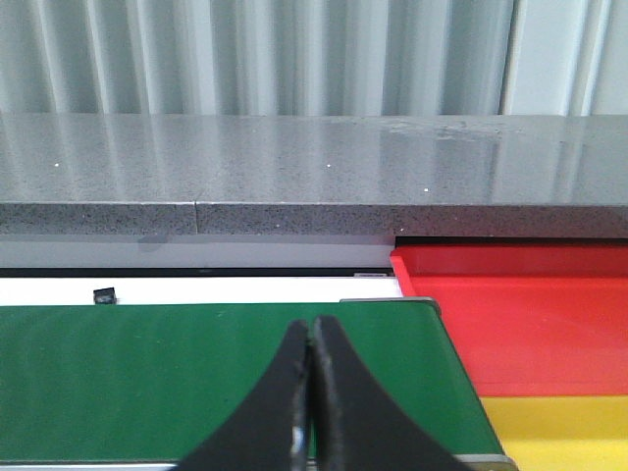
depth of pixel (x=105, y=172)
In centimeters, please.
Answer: 63 cm.
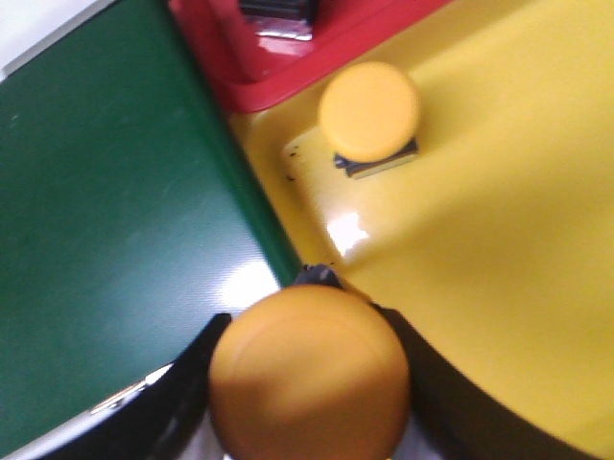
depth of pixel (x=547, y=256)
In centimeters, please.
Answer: 24 cm.
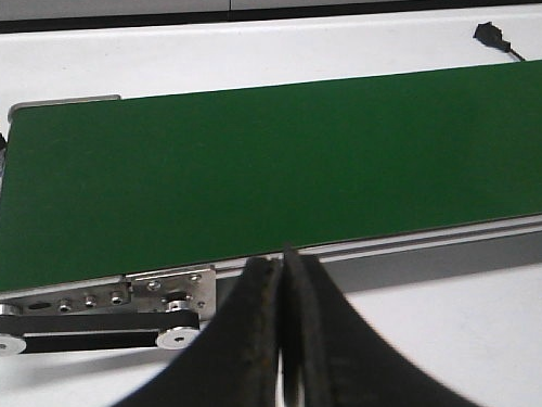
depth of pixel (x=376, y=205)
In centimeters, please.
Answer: 35 cm.
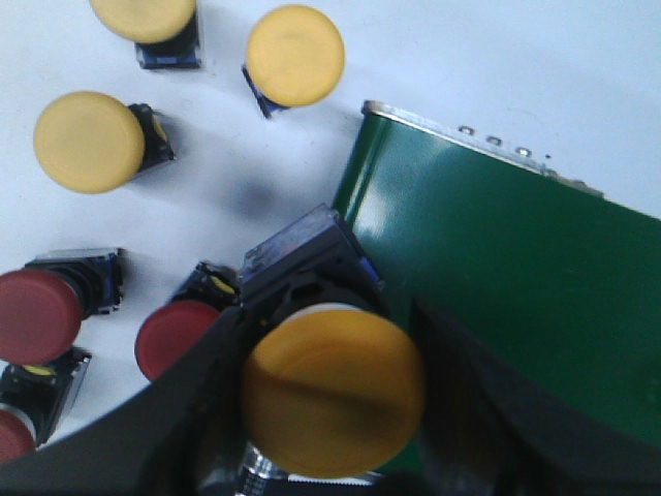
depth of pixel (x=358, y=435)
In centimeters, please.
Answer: 10 cm.
